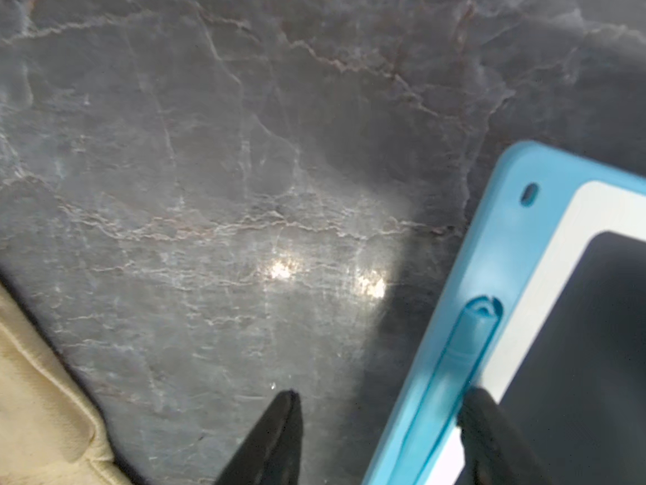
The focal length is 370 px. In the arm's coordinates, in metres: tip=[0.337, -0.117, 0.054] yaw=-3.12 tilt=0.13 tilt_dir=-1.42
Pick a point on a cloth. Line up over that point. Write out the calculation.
Cloth: pixel (21, 430)
Spot straight below the gripper: (372, 309)
Gap right in the image ≈ -0.141 m
Gap up in the image ≈ -0.051 m
Image right, in the arm's axes = (cos(yaw), sin(yaw)) = (cos(-3.12), sin(-3.12)) = (-1.000, -0.022)
Image up, in the arm's axes = (-sin(yaw), cos(yaw)) = (0.022, -1.000)
Move = gap right × image right + gap up × image up = -0.141 × (-1.000, -0.022) + (-0.051) × (0.022, -1.000) = (0.140, 0.054) m
New position = tip + move = (0.337, -0.117) + (0.140, 0.054) = (0.477, -0.063) m
Distance to move = √(0.140² + 0.054²) = 0.150 m
Already lined up (within 0.02 m)? 0.150 ≥ 0.02, so no
